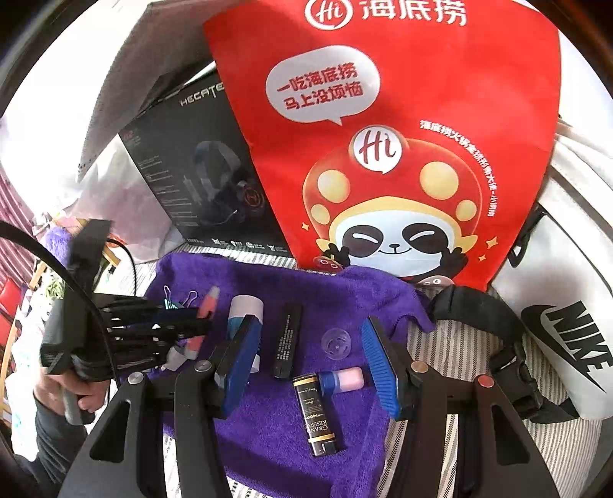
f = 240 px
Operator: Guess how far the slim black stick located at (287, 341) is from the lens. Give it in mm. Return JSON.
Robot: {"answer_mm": 220}
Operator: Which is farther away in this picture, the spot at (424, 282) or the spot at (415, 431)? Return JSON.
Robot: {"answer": "spot at (424, 282)"}
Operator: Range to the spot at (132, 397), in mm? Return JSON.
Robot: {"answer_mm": 50}
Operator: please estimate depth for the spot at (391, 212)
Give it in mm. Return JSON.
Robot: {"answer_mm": 172}
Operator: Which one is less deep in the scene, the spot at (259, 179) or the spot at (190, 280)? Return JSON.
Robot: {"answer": "spot at (259, 179)"}
